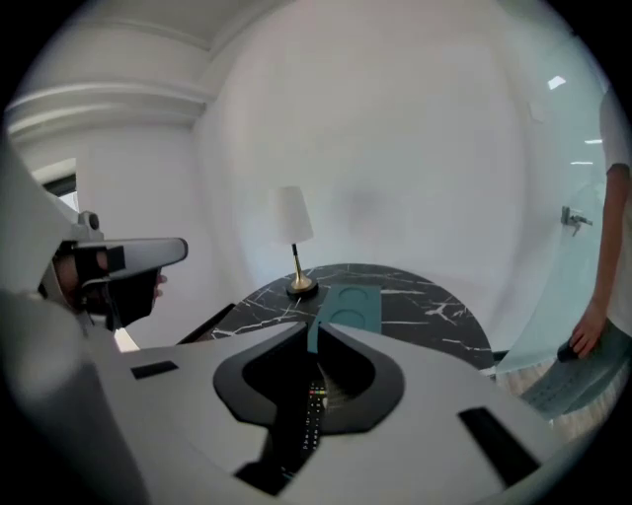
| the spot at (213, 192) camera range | 42.1 in |
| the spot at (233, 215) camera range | 40.7 in |
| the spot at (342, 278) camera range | 24.2 in |
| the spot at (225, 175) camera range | 36.9 in |
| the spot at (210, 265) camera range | 53.3 in |
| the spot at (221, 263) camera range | 54.9 in |
